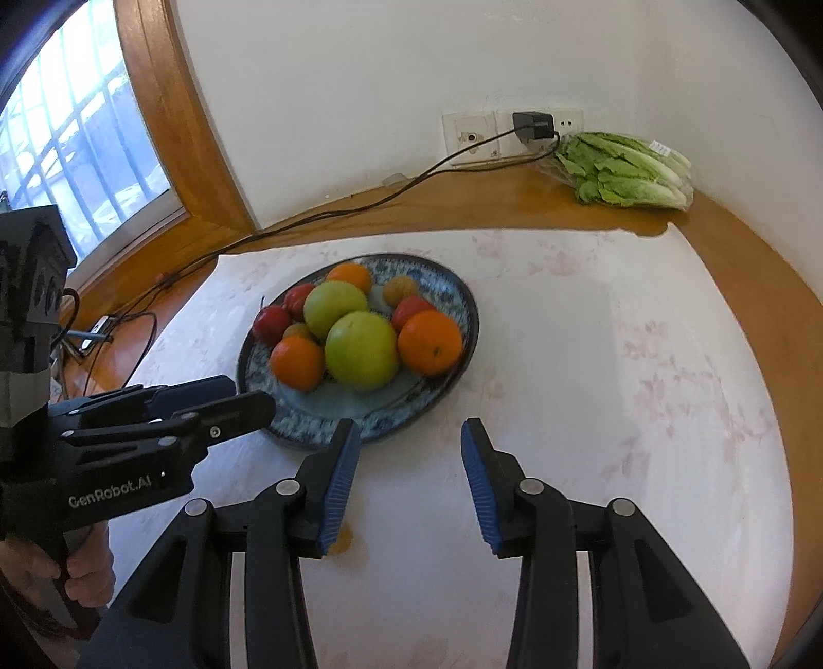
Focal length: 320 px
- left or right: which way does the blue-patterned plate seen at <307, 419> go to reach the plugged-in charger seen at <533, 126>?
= right
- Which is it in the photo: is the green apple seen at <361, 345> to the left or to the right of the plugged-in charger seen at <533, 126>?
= left
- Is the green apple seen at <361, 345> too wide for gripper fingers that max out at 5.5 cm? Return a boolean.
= false
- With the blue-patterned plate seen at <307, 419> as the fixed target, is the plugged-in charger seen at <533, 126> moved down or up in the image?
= down
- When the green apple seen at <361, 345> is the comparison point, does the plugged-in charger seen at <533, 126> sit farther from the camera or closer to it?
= farther
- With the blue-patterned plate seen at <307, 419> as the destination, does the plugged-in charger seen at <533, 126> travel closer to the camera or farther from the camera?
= closer
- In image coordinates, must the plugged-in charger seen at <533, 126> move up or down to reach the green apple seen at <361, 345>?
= down
